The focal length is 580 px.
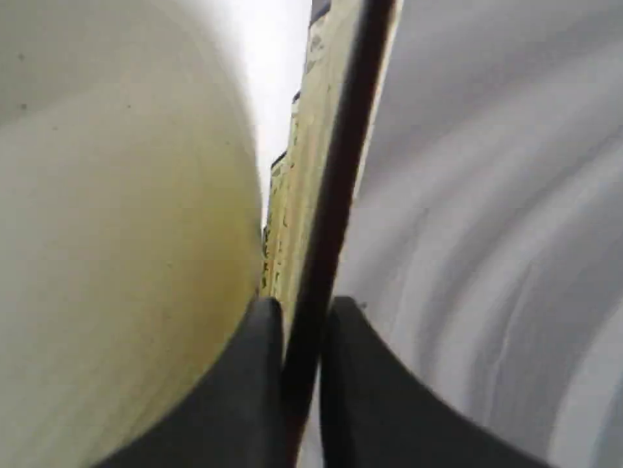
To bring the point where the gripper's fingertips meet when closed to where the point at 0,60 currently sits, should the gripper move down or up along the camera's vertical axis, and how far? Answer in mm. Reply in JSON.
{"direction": "up", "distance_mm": 64}

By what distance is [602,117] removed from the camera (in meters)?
1.108

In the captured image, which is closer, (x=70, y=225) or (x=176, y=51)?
(x=70, y=225)

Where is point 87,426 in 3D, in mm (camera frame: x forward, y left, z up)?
(216, 82, -70)

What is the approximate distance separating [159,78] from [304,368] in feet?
0.490

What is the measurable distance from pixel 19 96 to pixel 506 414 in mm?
1500

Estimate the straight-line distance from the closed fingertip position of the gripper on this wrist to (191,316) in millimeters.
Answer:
182

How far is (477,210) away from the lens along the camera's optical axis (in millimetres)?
1251

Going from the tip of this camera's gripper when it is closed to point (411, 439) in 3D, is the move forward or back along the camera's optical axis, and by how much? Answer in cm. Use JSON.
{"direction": "back", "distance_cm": 5.4}

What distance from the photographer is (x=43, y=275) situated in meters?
0.168

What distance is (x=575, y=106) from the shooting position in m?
1.110

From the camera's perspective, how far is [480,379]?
4.726 ft

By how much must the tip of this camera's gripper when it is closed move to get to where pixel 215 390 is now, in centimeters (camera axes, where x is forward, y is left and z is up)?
(-4.3, 1.0, 0.1)

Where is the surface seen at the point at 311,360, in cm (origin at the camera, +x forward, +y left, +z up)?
(9.8, 0.0, -2.1)

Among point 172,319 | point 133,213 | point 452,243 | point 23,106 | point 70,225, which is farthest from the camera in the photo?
point 452,243

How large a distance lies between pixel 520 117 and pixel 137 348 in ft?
3.457

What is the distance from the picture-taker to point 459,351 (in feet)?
4.665

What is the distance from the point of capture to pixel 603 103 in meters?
1.095

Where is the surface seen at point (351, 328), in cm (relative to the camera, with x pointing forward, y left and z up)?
(10.2, -0.7, -1.6)

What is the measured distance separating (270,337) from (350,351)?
14 mm

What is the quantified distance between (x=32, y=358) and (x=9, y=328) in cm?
1.7

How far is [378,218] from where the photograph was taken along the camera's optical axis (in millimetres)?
1302

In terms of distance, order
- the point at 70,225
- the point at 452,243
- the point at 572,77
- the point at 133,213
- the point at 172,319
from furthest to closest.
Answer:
the point at 452,243
the point at 572,77
the point at 172,319
the point at 133,213
the point at 70,225

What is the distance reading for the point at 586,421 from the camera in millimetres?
1405

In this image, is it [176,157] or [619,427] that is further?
[619,427]

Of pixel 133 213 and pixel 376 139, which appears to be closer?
pixel 133 213

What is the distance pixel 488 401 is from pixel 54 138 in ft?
4.787
